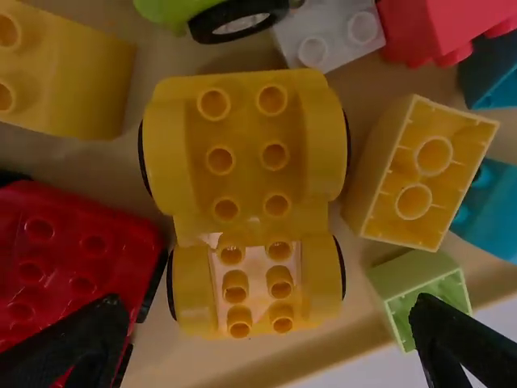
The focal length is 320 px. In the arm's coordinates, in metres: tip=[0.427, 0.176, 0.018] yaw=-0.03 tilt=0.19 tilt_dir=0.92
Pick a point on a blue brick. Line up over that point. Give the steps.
Blue brick: at (493, 210)
Spot straight below the gripper: (261, 282)
Gap right in the picture ≈ 0.086 m
Gap up in the picture ≈ 0.022 m
Picture right, in the arm's axes = (cos(yaw), sin(yaw)) = (cos(-0.03), sin(-0.03)) = (1.000, -0.030)
Picture up, in the arm's axes = (-sin(yaw), cos(yaw)) = (0.030, 1.000)
Move = gap right × picture right + gap up × picture up = 0.086 × (1.000, -0.030) + 0.022 × (0.030, 1.000) = (0.087, 0.019) m
Goal = tip + move = (0.427, 0.176) + (0.087, 0.019) = (0.514, 0.195) m
Distance to move = √(0.087² + 0.019²) = 0.089 m
Lined up to begin with (within 0.02 m)? 0.089 ≥ 0.02, so no
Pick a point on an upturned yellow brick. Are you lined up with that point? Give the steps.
Upturned yellow brick: at (420, 171)
Spot straight below the gripper: (261, 282)
Gap right in the picture ≈ 0.052 m
Gap up in the picture ≈ 0.038 m
Picture right, in the arm's axes = (cos(yaw), sin(yaw)) = (cos(-0.03), sin(-0.03)) = (1.000, -0.030)
Picture up, in the arm's axes = (-sin(yaw), cos(yaw)) = (0.030, 1.000)
Move = gap right × picture right + gap up × picture up = 0.052 × (1.000, -0.030) + 0.038 × (0.030, 1.000) = (0.053, 0.036) m
Goal = tip + move = (0.427, 0.176) + (0.053, 0.036) = (0.480, 0.212) m
Distance to move = √(0.053² + 0.036²) = 0.064 m
Lined up (within 0.02 m)? 0.064 ≥ 0.02, so no
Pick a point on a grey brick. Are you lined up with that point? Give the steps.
Grey brick: at (331, 32)
Spot straight below the gripper: (261, 282)
Gap right in the picture ≈ 0.023 m
Gap up in the picture ≈ 0.081 m
Picture right, in the arm's axes = (cos(yaw), sin(yaw)) = (cos(-0.03), sin(-0.03)) = (1.000, -0.030)
Picture up, in the arm's axes = (-sin(yaw), cos(yaw)) = (0.030, 1.000)
Move = gap right × picture right + gap up × picture up = 0.023 × (1.000, -0.030) + 0.081 × (0.030, 1.000) = (0.025, 0.080) m
Goal = tip + move = (0.427, 0.176) + (0.025, 0.080) = (0.452, 0.256) m
Distance to move = √(0.025² + 0.080²) = 0.084 m
Lined up (within 0.02 m)? 0.084 ≥ 0.02, so no
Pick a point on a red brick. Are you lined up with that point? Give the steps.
Red brick: at (443, 29)
Spot straight below the gripper: (261, 282)
Gap right in the picture ≈ 0.046 m
Gap up in the picture ≈ 0.077 m
Picture right, in the arm's axes = (cos(yaw), sin(yaw)) = (cos(-0.03), sin(-0.03)) = (1.000, -0.030)
Picture up, in the arm's axes = (-sin(yaw), cos(yaw)) = (0.030, 1.000)
Move = gap right × picture right + gap up × picture up = 0.046 × (1.000, -0.030) + 0.077 × (0.030, 1.000) = (0.048, 0.076) m
Goal = tip + move = (0.427, 0.176) + (0.048, 0.076) = (0.475, 0.252) m
Distance to move = √(0.048² + 0.076²) = 0.090 m
Lined up (within 0.02 m)? 0.090 ≥ 0.02, so no
